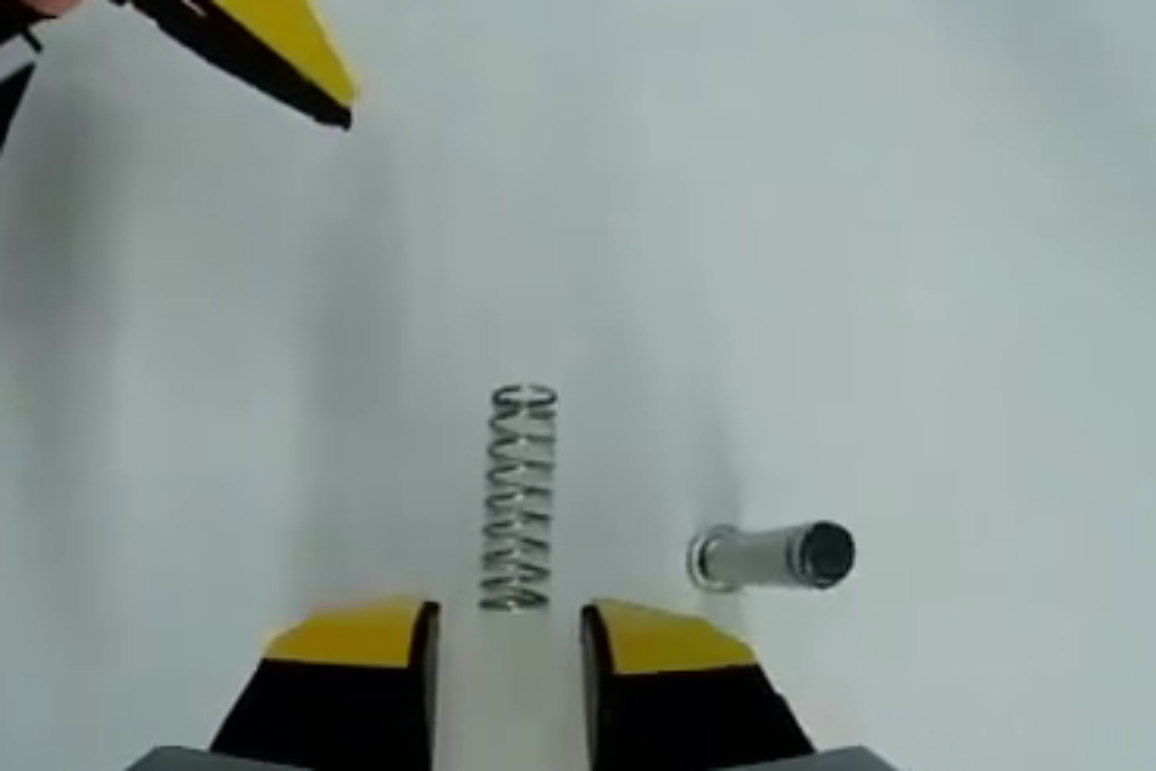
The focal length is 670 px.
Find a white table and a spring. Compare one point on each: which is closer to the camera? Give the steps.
White table: pixel (960, 186), depth: about 18.9 cm
Spring: pixel (524, 493), depth: about 15.5 cm
Comparison: 15.5 < 18.9
Closer: spring
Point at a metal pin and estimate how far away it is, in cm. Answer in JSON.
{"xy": [772, 553], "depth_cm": 10.1}
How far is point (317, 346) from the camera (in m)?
0.17
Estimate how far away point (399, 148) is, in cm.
19.4
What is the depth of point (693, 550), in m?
0.15
